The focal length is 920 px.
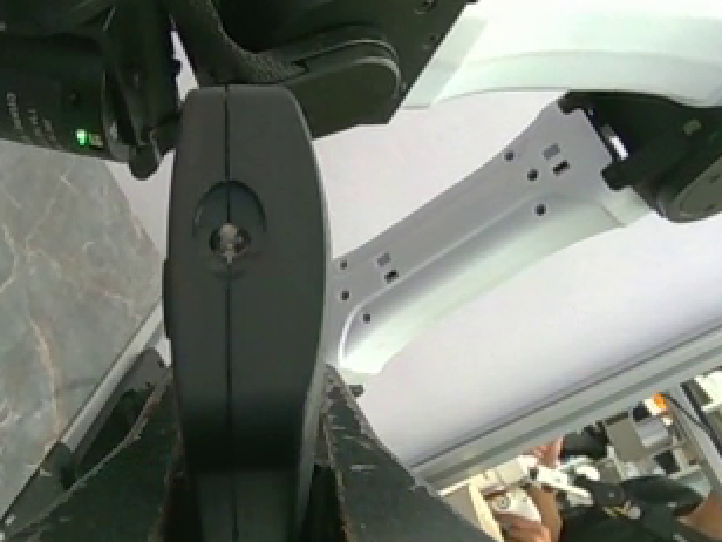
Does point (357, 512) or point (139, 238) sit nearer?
point (357, 512)

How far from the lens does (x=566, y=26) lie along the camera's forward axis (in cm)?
32.3

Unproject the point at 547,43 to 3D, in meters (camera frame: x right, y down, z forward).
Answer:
(0.064, -0.079, 0.326)

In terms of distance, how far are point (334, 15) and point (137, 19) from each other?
2.13 inches

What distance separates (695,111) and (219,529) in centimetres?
38.4

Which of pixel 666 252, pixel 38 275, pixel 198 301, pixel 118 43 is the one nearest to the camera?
pixel 198 301

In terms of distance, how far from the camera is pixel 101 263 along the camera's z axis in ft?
2.230

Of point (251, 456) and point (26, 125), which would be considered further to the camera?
point (26, 125)

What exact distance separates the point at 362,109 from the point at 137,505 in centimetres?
20.1

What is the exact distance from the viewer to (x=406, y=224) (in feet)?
1.646

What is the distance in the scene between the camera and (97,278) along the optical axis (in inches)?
25.91

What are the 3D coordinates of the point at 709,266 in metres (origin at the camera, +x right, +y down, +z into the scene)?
(0.316, -0.004, 0.872)

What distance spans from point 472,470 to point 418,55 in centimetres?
68.1

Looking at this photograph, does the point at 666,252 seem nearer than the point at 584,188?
No

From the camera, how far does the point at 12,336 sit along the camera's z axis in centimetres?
50.7

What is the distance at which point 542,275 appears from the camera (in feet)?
2.871

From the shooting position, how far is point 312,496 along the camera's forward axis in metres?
0.093

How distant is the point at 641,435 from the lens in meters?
1.151

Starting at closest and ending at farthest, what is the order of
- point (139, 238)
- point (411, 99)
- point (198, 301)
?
point (198, 301) → point (411, 99) → point (139, 238)

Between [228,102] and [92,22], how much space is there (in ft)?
0.560

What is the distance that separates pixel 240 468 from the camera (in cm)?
8.0

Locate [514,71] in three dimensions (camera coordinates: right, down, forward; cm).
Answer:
(5.4, -7.0, 33.0)

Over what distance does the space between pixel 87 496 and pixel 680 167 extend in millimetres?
393
